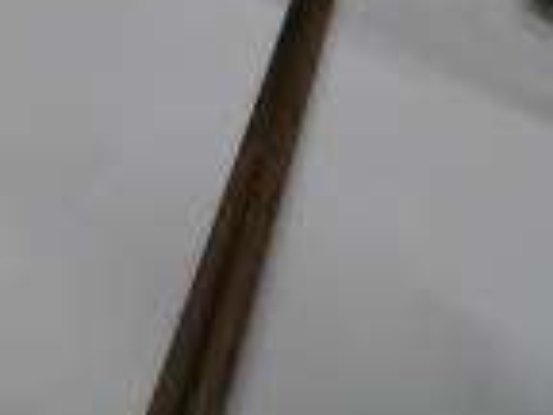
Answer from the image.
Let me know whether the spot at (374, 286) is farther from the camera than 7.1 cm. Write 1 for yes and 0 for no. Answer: 1
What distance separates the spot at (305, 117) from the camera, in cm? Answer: approx. 19.0 cm
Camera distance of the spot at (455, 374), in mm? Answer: approx. 151 mm
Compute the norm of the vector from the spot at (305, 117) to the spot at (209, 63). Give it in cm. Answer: approx. 2.8 cm
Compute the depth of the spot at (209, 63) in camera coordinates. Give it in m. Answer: approx. 0.200 m
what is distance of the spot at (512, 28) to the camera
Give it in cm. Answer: approx. 21.3 cm
